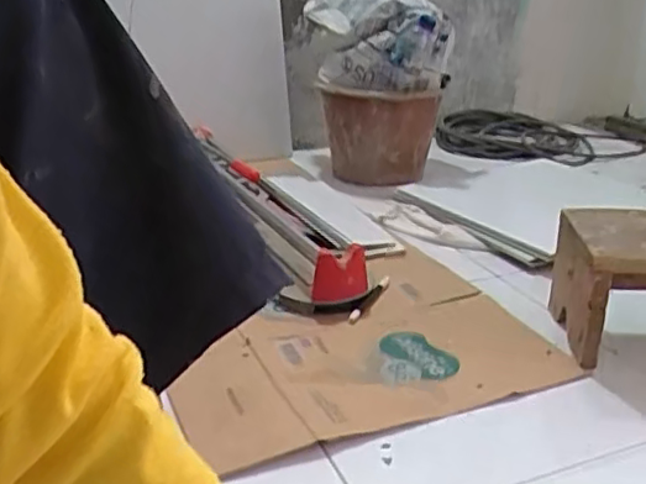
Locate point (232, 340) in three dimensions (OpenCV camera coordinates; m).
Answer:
(-0.112, 0.122, 0.924)

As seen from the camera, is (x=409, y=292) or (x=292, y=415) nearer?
(x=292, y=415)

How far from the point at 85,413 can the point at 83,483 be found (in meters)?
0.029

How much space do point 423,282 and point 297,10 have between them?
0.994 meters

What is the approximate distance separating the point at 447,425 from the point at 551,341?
0.911 ft

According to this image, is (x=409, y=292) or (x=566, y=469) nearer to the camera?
(x=566, y=469)

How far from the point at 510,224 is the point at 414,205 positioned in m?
0.428

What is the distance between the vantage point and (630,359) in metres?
0.901

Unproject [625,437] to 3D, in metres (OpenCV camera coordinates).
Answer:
(0.306, 0.198, 0.733)

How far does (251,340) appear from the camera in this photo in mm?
922

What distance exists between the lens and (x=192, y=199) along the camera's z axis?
1.409ft

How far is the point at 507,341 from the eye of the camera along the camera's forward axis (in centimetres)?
90.9

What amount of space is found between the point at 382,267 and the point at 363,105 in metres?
0.460

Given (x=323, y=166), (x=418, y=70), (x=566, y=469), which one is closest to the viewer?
(x=566, y=469)

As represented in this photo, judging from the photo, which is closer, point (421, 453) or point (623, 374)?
point (421, 453)

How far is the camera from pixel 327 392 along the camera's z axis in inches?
31.88

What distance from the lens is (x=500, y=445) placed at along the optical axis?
2.343 ft

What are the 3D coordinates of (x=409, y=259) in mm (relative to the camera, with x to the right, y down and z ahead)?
(130, 27, 1103)

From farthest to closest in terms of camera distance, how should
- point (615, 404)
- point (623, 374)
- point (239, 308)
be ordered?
point (623, 374) > point (615, 404) > point (239, 308)

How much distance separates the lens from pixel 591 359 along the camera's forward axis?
0.841 metres

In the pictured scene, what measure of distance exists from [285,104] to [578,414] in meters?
1.158

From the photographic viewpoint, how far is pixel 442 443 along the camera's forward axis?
2.380 ft

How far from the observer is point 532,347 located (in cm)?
89.8
